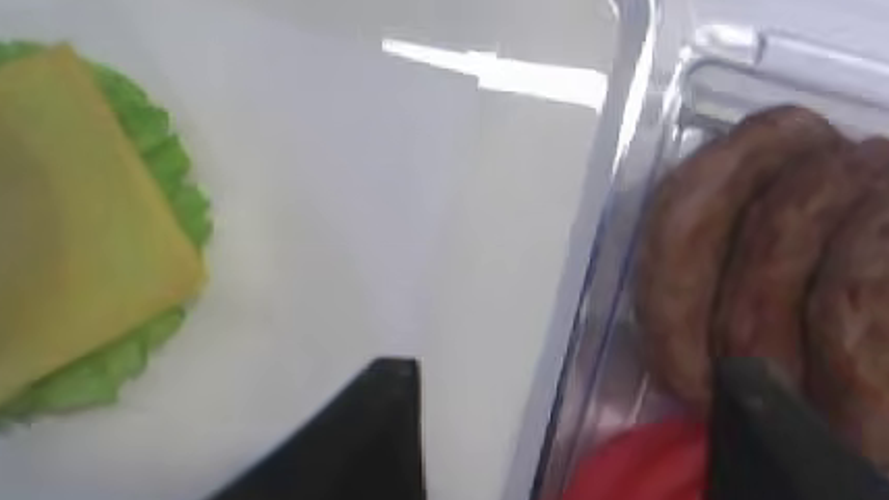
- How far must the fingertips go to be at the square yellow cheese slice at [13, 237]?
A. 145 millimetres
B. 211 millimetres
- B
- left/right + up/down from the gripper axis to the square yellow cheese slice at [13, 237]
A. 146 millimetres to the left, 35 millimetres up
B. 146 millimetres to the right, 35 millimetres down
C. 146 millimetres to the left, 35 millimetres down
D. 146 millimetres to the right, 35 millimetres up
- C
